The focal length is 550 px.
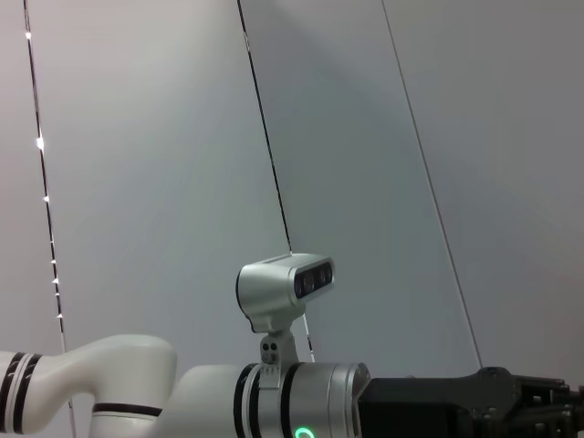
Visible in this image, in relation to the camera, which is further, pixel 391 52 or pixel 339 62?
pixel 339 62

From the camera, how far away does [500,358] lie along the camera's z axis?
62.4cm

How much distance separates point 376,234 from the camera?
0.808 metres

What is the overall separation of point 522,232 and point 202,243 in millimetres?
564

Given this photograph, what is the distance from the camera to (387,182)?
77.8cm

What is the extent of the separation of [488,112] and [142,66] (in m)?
0.666

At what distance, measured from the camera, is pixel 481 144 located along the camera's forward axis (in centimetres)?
62.6

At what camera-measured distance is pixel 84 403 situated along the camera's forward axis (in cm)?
82.7

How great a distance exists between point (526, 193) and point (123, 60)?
0.751 meters

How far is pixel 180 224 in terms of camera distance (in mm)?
970

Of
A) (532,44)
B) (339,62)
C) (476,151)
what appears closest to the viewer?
(532,44)

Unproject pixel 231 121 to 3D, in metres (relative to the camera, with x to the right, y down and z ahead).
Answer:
(-0.130, -0.193, 1.077)

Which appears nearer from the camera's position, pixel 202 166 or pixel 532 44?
pixel 532 44

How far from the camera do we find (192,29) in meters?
1.093

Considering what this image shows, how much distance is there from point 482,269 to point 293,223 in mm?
455

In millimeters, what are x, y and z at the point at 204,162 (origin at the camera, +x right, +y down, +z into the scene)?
(-174, -107, 1027)

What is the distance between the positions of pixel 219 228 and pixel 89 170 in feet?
0.782

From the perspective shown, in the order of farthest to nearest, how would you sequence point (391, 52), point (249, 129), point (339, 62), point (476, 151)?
point (249, 129), point (339, 62), point (391, 52), point (476, 151)

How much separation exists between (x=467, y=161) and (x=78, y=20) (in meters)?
0.740

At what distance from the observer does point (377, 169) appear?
795 mm

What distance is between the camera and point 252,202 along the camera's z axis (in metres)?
1.045

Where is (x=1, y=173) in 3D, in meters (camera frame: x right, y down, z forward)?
(-0.461, -0.073, 0.867)

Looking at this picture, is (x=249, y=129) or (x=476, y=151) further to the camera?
(x=249, y=129)
